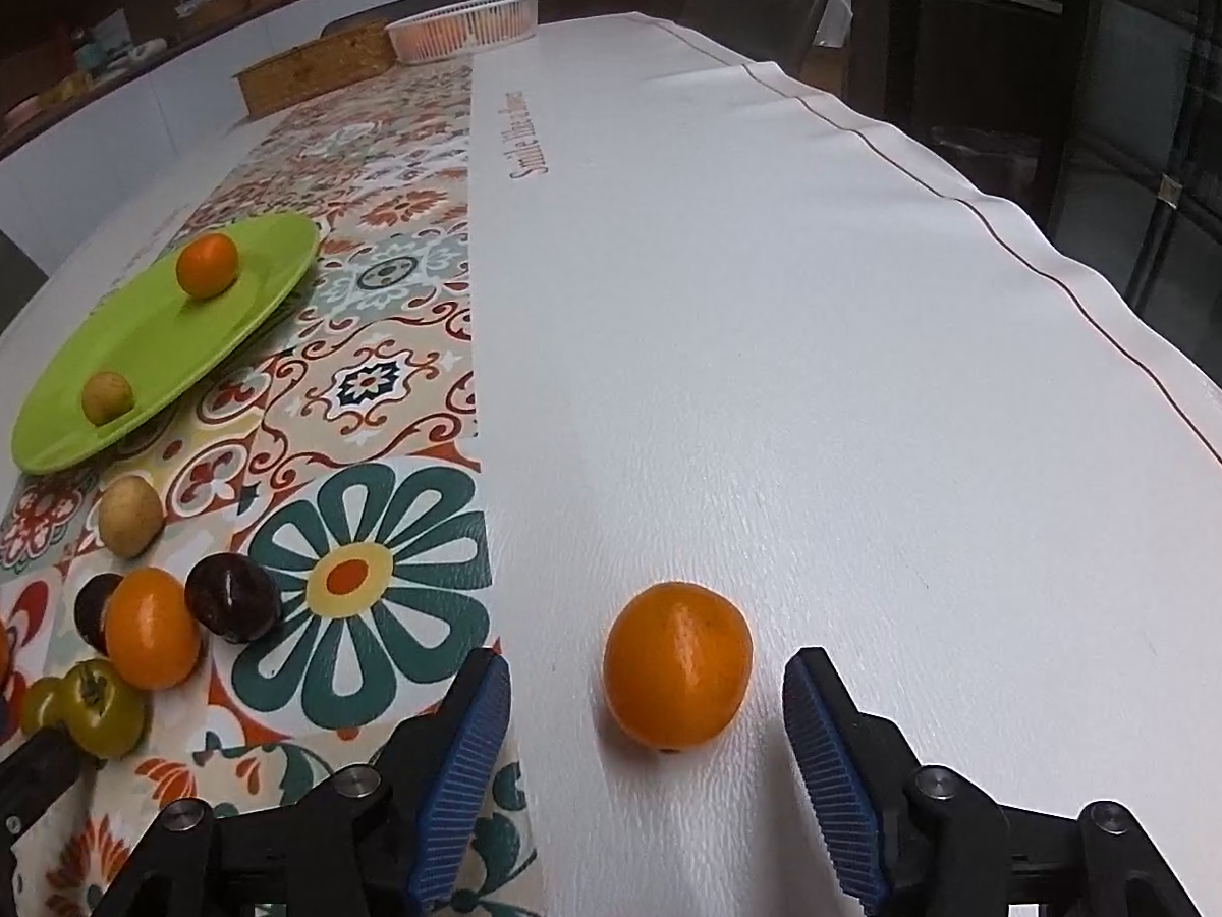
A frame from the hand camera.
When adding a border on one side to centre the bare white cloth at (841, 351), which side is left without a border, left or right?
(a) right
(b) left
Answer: (b) left
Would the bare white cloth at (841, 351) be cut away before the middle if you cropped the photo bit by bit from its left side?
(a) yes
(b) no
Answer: (b) no
